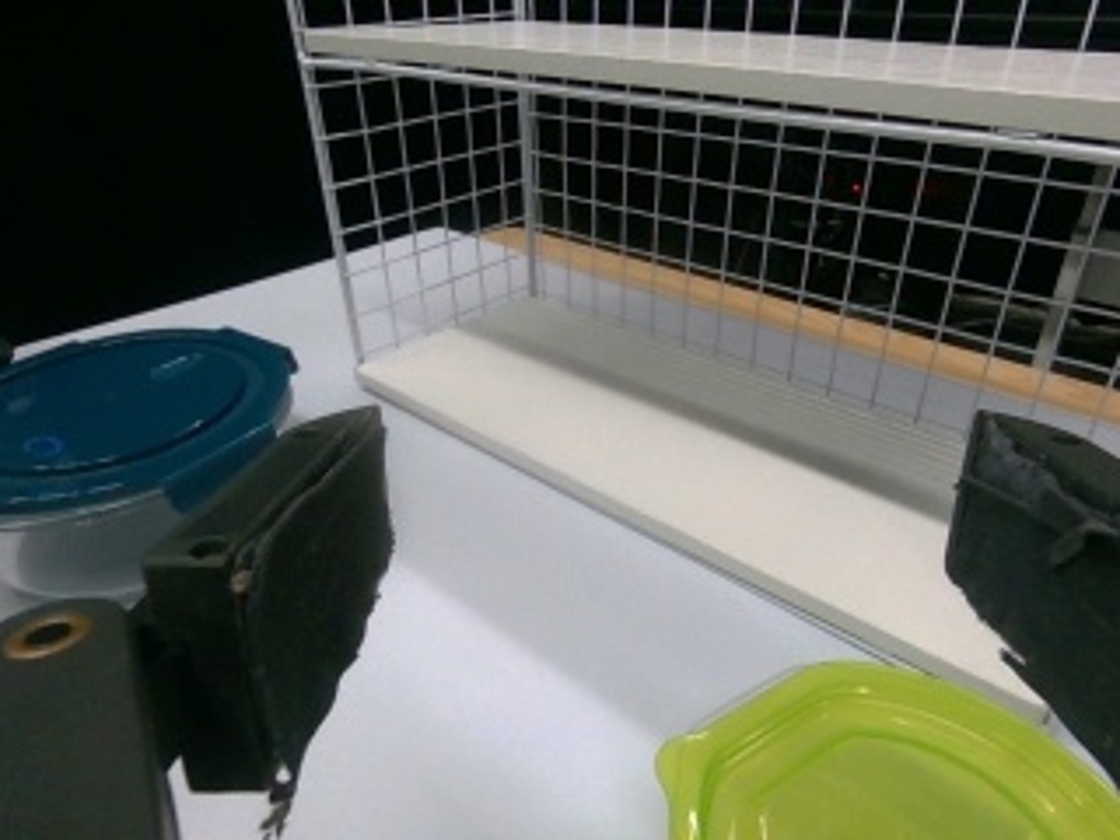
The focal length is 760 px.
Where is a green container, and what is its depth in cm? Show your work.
Location: (883, 771)
Edge pixels: (659, 750), (1069, 750)
Size in pixels = 1069 − 659 = 410 px
Physical size ≈ 9.8 cm
Depth = focal length × physical size ÷ size in pixels = 760 × 9.8 ÷ 410 = 18.2 cm
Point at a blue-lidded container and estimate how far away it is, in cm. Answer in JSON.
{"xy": [78, 449], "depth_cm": 29.8}
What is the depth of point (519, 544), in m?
0.34
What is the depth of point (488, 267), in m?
0.65
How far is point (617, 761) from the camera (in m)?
0.25
